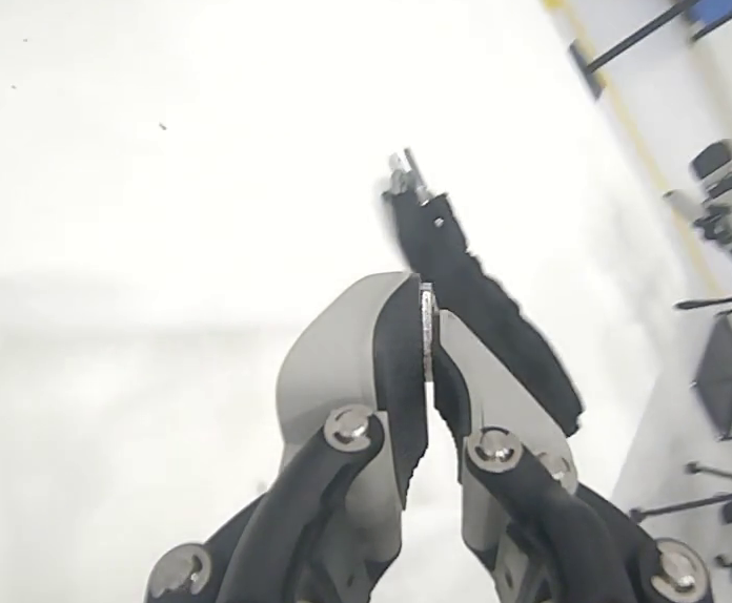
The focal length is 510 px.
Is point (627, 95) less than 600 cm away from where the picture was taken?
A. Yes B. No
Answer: A. Yes
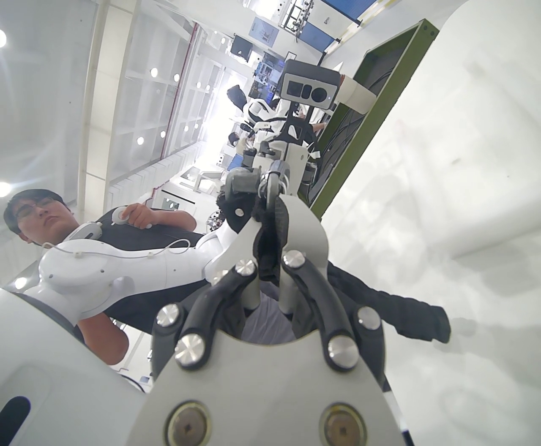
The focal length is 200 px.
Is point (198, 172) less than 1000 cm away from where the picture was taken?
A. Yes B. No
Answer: A. Yes
